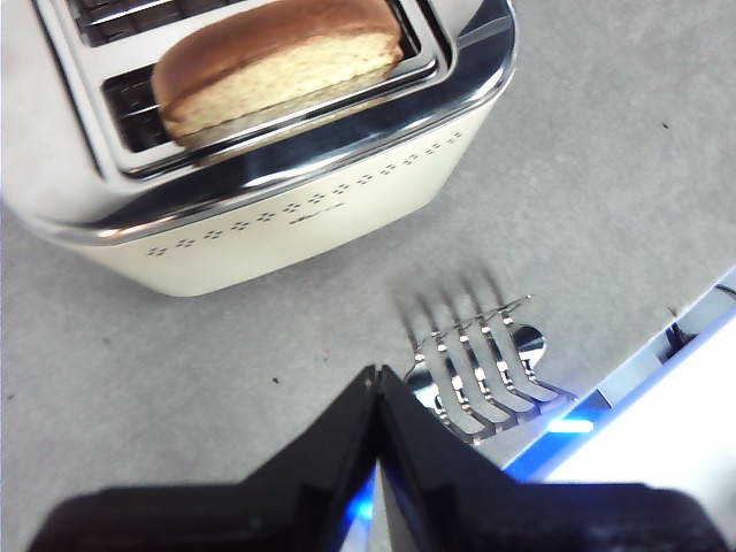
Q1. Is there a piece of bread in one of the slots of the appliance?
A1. Yes, a piece of bread with a brown crust is sitting in one of the slots.

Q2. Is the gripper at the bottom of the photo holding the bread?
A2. No, the gripper is not touching the bread.

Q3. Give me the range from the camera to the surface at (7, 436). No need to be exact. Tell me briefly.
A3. Roughly 0.36 metres from the viewpoint.

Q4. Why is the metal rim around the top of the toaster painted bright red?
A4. The metal rim is not bright red; it is shiny and silver-coloured.

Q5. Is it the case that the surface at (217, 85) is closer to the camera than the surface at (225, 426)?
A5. yes

